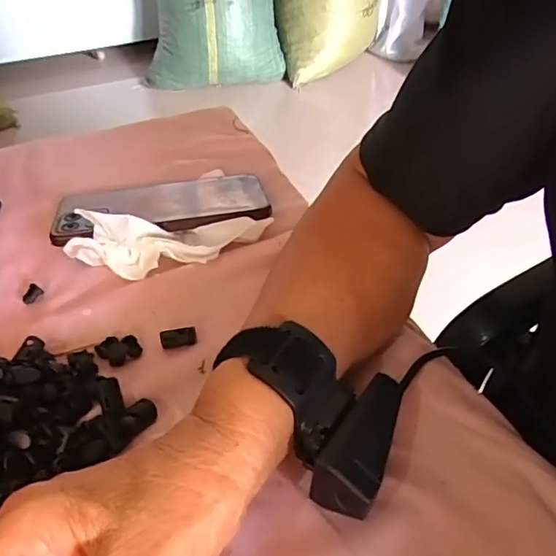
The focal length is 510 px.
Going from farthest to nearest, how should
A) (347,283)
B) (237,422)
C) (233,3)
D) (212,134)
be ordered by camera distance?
(233,3), (212,134), (347,283), (237,422)

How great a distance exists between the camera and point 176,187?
16.35 inches

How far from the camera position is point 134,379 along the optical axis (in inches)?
12.02

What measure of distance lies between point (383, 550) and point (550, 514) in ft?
0.291

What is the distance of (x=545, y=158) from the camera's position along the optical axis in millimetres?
302

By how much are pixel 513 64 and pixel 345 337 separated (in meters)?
0.172

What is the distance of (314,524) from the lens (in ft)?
0.820

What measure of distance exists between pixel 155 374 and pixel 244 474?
11.8 centimetres

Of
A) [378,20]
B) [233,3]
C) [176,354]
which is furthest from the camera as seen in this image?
[378,20]

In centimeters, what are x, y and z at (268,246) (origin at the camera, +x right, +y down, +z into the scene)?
(-0.7, -2.2, 37.0)

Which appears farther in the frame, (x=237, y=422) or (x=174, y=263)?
(x=174, y=263)

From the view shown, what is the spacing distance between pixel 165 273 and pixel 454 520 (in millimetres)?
228

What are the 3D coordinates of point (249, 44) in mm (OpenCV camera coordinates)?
(-87, -720, 1573)

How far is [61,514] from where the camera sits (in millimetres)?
181

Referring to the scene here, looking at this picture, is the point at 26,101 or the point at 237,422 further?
the point at 26,101

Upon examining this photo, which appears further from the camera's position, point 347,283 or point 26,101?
point 26,101

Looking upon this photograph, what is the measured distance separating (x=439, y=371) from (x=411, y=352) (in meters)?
0.020

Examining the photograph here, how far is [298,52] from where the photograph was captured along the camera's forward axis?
1634 mm

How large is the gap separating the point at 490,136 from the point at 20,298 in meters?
0.321

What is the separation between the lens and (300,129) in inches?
66.92

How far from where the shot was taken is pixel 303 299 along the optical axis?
275mm

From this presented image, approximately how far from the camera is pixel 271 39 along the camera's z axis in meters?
1.600

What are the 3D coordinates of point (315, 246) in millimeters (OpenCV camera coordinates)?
(22, -19, 302)
